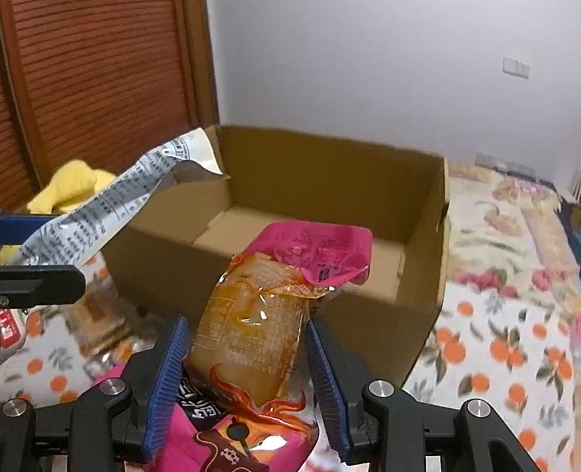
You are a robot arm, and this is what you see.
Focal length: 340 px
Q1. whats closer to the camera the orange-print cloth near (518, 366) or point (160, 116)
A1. the orange-print cloth near (518, 366)

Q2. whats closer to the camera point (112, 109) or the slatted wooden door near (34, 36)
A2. the slatted wooden door near (34, 36)

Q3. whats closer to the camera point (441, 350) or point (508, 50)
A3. point (441, 350)

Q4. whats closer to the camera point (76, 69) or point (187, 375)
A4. point (187, 375)

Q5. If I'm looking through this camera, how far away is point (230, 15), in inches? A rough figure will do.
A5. 73 inches

